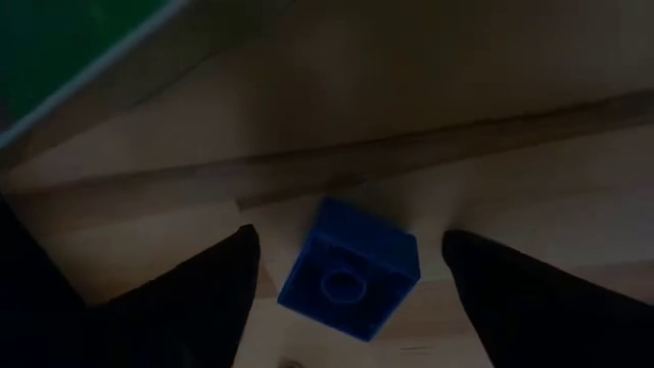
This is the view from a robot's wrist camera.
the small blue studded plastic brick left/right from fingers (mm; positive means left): 3
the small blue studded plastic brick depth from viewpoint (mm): 94
